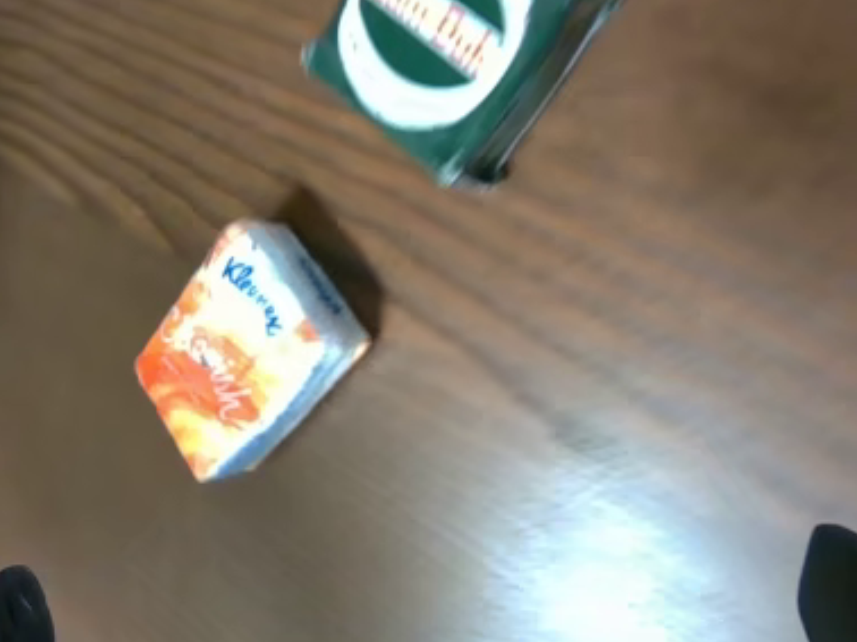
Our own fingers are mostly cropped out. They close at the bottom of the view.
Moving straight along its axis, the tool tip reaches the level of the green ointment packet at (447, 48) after 0.127 m.
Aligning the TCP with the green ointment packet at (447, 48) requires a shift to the right.
